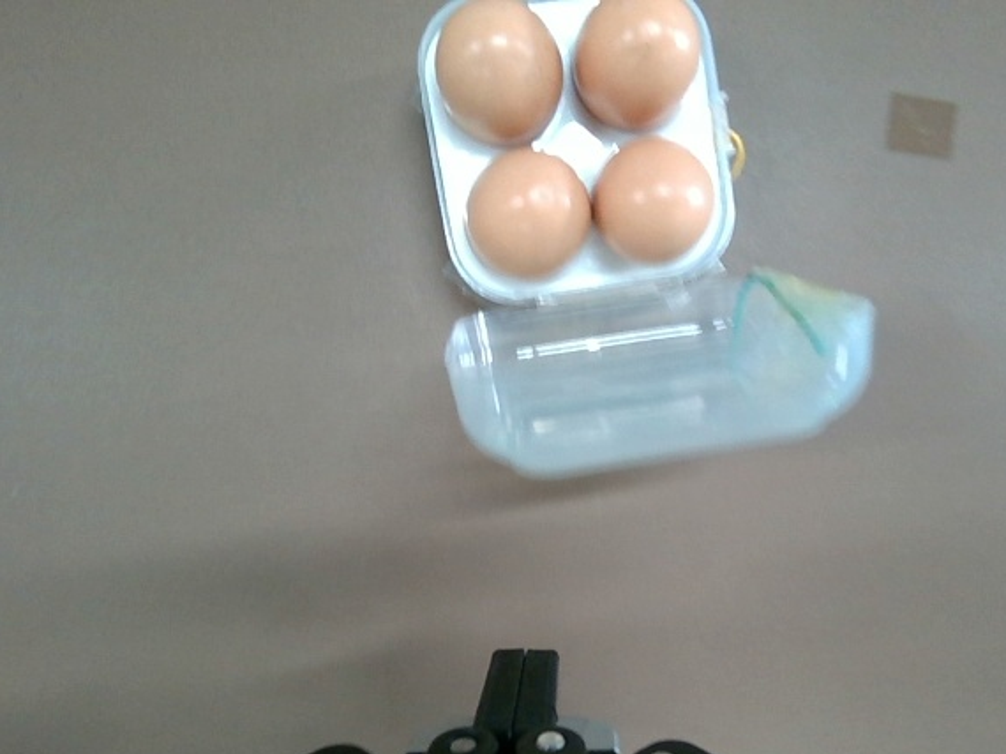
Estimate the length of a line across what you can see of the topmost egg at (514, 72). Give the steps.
True size ≈ 4.0 cm
Endpoints: (436, 72), (562, 72)
Apparent size = 562 − 436 = 126 px
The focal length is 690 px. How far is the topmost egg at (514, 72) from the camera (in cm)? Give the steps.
Distance = focal length × true size ÷ apparent size = 690 × 4.0 ÷ 126 = 21.9 cm
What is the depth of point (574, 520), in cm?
28.1
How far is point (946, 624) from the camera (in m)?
0.302
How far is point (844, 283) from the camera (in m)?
0.283
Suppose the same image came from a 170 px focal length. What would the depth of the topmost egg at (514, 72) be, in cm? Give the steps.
Distance = focal length × true size ÷ apparent size = 170 × 4.0 ÷ 126 = 5.4 cm
